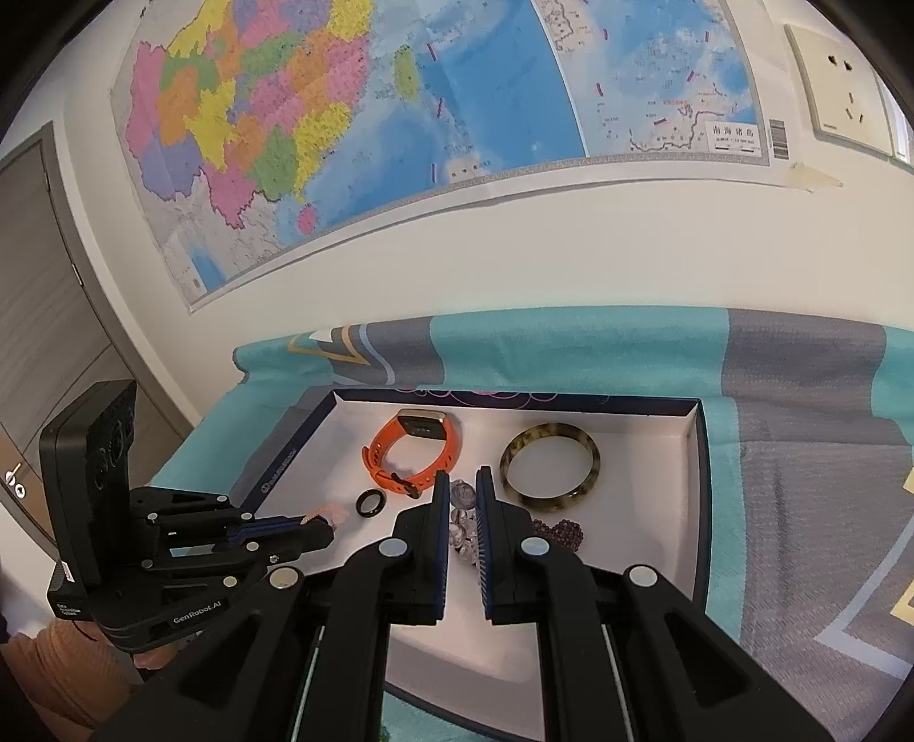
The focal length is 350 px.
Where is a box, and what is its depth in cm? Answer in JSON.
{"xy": [471, 670], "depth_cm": 13.0}
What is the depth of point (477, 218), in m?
0.249
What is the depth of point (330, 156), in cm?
24.9
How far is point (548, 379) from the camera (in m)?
0.290
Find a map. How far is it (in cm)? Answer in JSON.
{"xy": [271, 124], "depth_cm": 23.6}
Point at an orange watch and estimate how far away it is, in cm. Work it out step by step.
Pixel: (423, 423)
Opposite edges: (378, 484), (449, 418)
Size in pixels = √((449 − 378)² + (484 − 418)²) = 97 px
Actual size ≈ 6.6 cm
Depth = focal length × actual size / size in pixels = 350 × 6.6 / 97 = 23.8 cm
